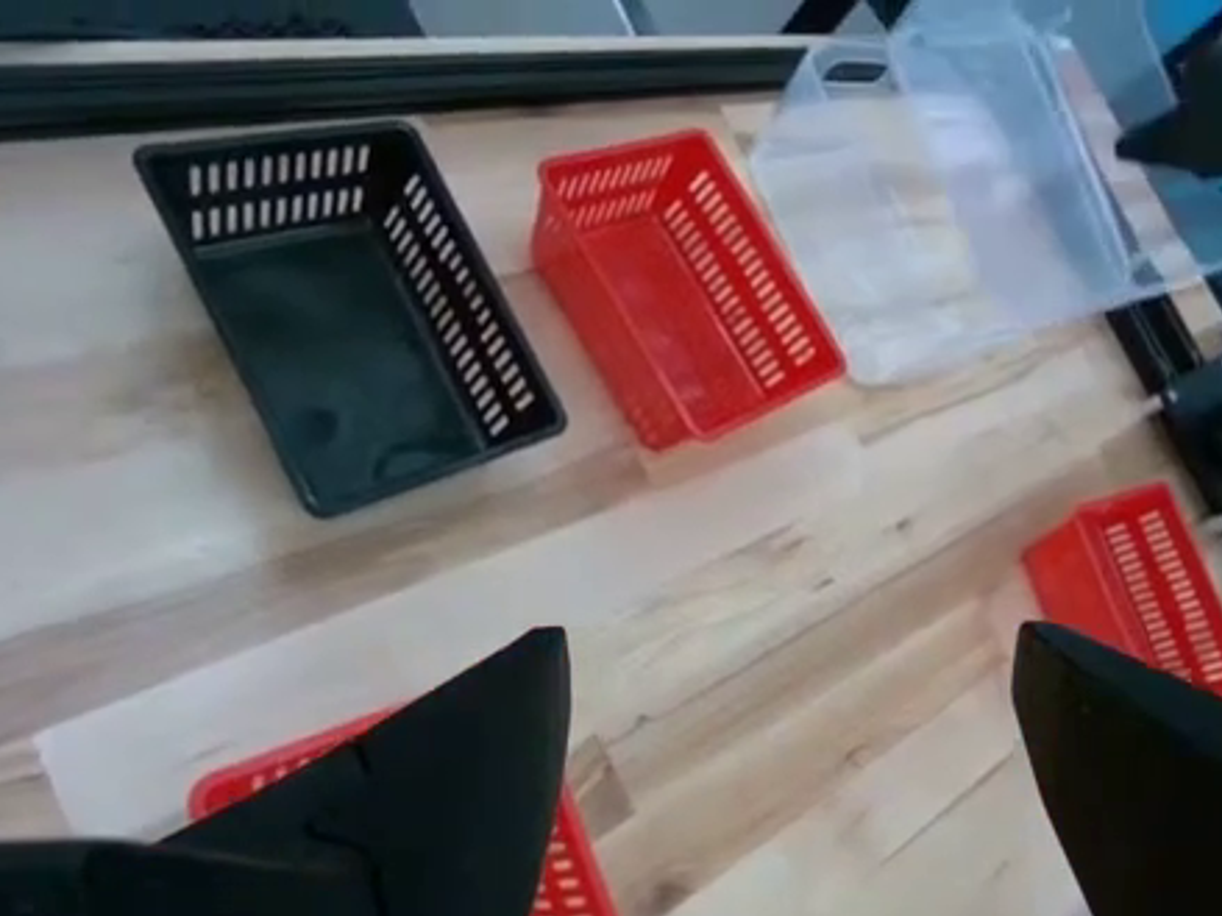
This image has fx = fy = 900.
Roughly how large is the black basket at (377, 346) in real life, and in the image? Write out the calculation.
Physical size ≈ 15.3 cm
Opposite edges: (274, 134), (440, 474)
Size in pixels = √((440 − 274)² + (474 − 134)²) = 378 px
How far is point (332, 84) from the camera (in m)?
0.43
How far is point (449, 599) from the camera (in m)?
0.39
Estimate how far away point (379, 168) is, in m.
0.40
